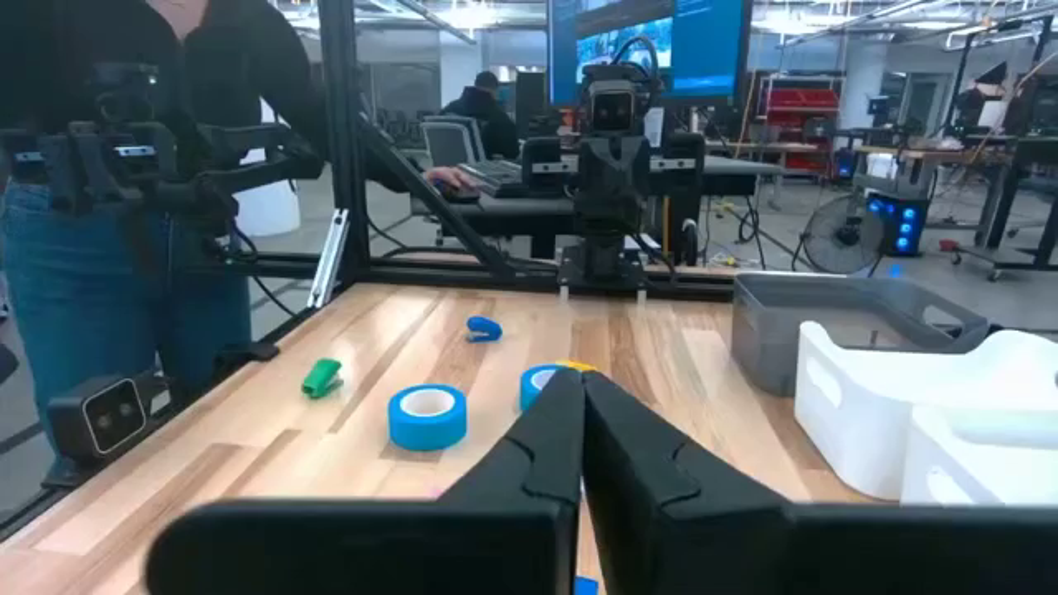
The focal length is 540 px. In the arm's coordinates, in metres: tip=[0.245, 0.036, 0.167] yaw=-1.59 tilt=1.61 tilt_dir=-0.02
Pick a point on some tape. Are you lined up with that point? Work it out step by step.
Tape: at (427, 405)
Where the gripper would land if lowered straight down: below the image
Gap right in the image ≈ -0.091 m
Gap up in the image ≈ 0.287 m
Image right, in the arm's axes = (cos(yaw), sin(yaw)) = (cos(-1.59), sin(-1.59)) = (-0.019, -1.000)
Image up, in the arm's axes = (-sin(yaw), cos(yaw)) = (1.000, -0.019)
Move = gap right × image right + gap up × image up = -0.091 × (-0.019, -1.000) + 0.287 × (1.000, -0.019) = (0.289, 0.086) m
New position = tip + move = (0.245, 0.036) + (0.289, 0.086) = (0.534, 0.122) m
Length of the move = √(0.289² + 0.086²) = 0.302 m
Lined up (within 0.02 m)? 0.302 ≥ 0.02, so no
